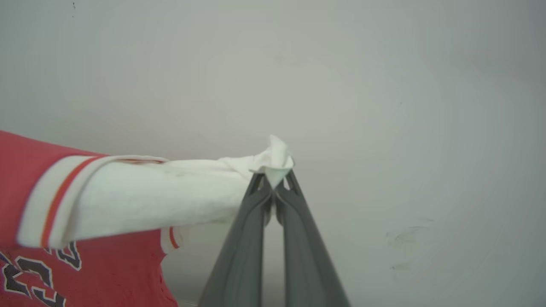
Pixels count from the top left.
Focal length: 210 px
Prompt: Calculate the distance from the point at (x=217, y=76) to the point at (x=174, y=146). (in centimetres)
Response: Estimated: 16.0 cm.

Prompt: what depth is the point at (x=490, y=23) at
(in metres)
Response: It's about 0.278 m away.

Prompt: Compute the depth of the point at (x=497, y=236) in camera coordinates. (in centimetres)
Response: 42.6 cm or so.

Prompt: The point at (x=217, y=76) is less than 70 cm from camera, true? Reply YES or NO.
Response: YES.

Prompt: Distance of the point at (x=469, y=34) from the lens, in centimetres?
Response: Depth: 29.5 cm.

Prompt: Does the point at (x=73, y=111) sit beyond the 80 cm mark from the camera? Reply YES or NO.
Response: NO.

